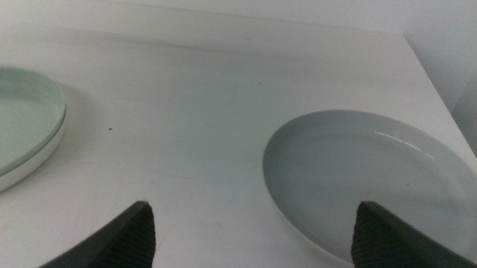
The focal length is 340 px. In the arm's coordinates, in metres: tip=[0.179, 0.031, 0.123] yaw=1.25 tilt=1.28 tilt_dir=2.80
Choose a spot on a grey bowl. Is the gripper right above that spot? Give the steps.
Grey bowl: at (373, 175)
Where the gripper would land: below the image
Gap right in the image ≈ 0.122 m
Gap up in the image ≈ 0.148 m
Image right, in the arm's axes = (cos(yaw), sin(yaw)) = (cos(1.25), sin(1.25)) = (0.315, 0.949)
Image up, in the arm's axes = (-sin(yaw), cos(yaw)) = (-0.949, 0.315)
Move = gap right × image right + gap up × image up = 0.122 × (0.315, 0.949) + 0.148 × (-0.949, 0.315) = (-0.102, 0.162) m
Target = tip + move = (0.179, 0.031) + (-0.102, 0.162) = (0.077, 0.193) m
Distance to move = √((-0.102)² + 0.162²) = 0.191 m
Lined up (within 0.02 m)? 0.191 ≥ 0.02, so no
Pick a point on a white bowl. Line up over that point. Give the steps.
White bowl: at (27, 167)
Where the gripper would land: below the image
Gap right in the image ≈ -0.180 m
Gap up in the image ≈ 0.135 m
Image right, in the arm's axes = (cos(yaw), sin(yaw)) = (cos(1.25), sin(1.25)) = (0.315, 0.949)
Image up, in the arm's axes = (-sin(yaw), cos(yaw)) = (-0.949, 0.315)
Move = gap right × image right + gap up × image up = -0.180 × (0.315, 0.949) + 0.135 × (-0.949, 0.315) = (-0.185, -0.128) m
Target = tip + move = (0.179, 0.031) + (-0.185, -0.128) = (-0.006, -0.097) m
Distance to move = √((-0.185)² + (-0.128)²) = 0.225 m
Already lined up (within 0.02 m)? 0.225 ≥ 0.02, so no
